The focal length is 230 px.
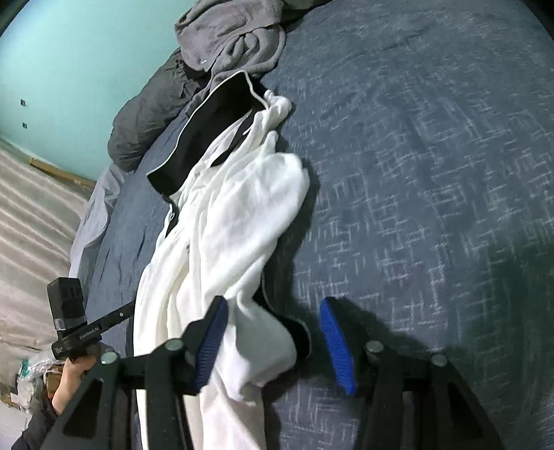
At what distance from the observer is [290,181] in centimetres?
16.2

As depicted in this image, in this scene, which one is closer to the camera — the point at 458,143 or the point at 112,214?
the point at 458,143

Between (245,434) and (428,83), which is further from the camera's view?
(428,83)

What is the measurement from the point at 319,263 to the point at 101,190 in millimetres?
1473

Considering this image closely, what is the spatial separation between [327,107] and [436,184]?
0.442 ft

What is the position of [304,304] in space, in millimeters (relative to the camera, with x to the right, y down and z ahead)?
(17, 49, 134)

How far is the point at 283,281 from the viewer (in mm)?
152

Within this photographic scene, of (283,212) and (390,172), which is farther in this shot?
(283,212)

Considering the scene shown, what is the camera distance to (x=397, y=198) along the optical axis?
11.9 cm

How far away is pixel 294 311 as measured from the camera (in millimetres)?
136

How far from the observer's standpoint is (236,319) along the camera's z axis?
0.12 meters

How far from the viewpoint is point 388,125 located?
0.466ft

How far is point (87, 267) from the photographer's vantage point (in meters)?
0.86

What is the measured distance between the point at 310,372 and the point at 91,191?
220.2 cm

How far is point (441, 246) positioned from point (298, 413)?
0.12m

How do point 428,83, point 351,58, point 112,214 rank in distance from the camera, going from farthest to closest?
point 112,214
point 351,58
point 428,83

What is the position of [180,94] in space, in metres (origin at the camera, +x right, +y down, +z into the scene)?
(-0.320, -0.447, 0.632)

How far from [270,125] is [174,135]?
49.3cm

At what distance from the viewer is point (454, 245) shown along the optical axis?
0.288ft

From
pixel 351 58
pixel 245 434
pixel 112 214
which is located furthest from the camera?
pixel 112 214

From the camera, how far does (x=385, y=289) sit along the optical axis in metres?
0.10

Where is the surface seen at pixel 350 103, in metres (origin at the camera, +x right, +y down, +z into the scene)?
(0.066, -0.110, 0.177)

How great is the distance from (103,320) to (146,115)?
79.6 centimetres
